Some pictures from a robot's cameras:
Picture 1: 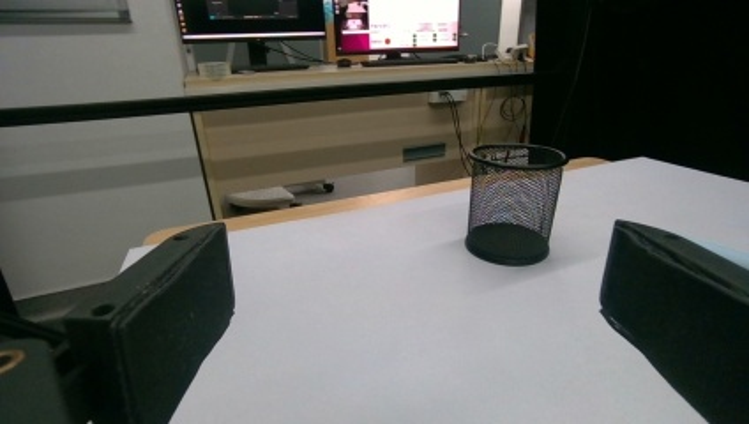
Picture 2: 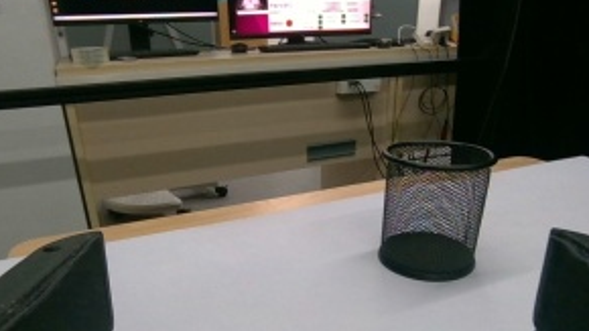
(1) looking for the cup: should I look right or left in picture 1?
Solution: right
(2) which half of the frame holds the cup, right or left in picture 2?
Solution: right
